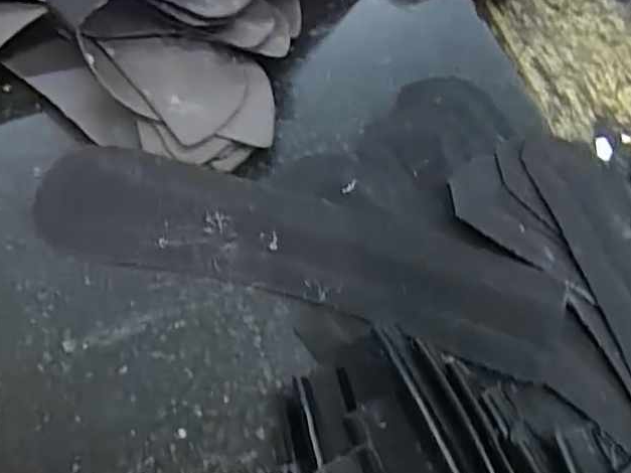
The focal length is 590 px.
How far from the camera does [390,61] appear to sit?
0.230m

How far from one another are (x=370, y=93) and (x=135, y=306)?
115mm

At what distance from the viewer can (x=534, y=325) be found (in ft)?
0.577

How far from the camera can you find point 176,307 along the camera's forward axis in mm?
192

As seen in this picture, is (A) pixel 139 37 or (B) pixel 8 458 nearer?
(B) pixel 8 458

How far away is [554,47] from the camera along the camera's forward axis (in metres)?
0.274

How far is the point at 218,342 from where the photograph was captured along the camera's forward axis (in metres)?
0.187

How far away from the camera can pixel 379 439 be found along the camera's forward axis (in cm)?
16.1

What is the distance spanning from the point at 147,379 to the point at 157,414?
0.036 feet

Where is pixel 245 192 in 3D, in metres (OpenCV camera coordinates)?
(-0.024, -0.015, 0.199)

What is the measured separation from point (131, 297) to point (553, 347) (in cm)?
13.2

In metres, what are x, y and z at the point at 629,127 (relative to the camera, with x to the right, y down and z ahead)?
(0.139, -0.048, 0.256)

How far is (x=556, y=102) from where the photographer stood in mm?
262

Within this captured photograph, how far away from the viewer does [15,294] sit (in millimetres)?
195

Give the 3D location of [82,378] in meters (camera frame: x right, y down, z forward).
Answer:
(-0.071, 0.043, 0.183)

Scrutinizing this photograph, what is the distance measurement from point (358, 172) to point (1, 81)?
0.450ft

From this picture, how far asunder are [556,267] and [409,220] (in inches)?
1.91

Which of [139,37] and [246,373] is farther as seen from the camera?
[139,37]

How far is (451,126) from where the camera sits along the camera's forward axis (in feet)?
0.690

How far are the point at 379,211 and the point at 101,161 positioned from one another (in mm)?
95
